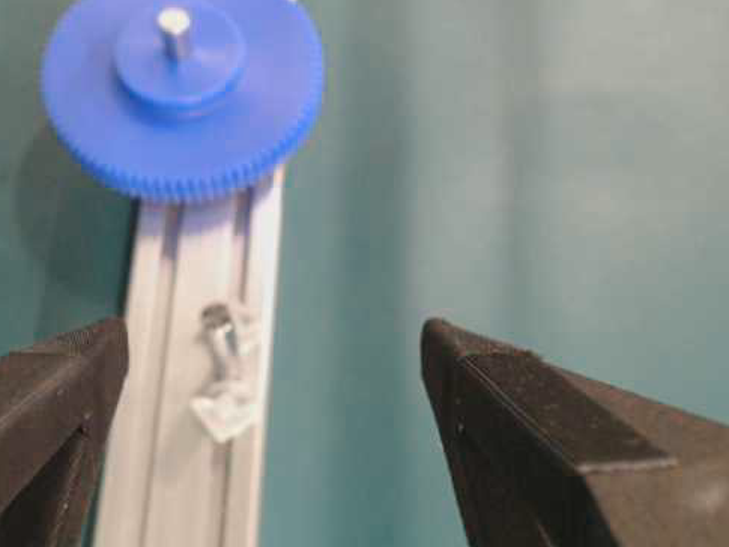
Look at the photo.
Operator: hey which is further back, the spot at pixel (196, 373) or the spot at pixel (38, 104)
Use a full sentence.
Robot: Given the spot at pixel (196, 373) and the spot at pixel (38, 104), the farther one from the lens is the spot at pixel (38, 104).
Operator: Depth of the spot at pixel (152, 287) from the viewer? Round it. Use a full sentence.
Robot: The z-distance from the camera to the spot at pixel (152, 287) is 41 cm.
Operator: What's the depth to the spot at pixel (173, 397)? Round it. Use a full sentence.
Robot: The distance between the lens and the spot at pixel (173, 397) is 39 cm.
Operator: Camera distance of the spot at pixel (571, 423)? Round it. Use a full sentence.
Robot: As far as I can tell, the spot at pixel (571, 423) is 11 cm from the camera.
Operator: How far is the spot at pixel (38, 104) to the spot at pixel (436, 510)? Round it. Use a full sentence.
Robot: The estimated distance from the spot at pixel (436, 510) to the spot at pixel (38, 104) is 28 cm.
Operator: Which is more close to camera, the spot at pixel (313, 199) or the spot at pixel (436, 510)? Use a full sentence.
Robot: Between the spot at pixel (436, 510) and the spot at pixel (313, 199), the nearer to the camera turns out to be the spot at pixel (436, 510).
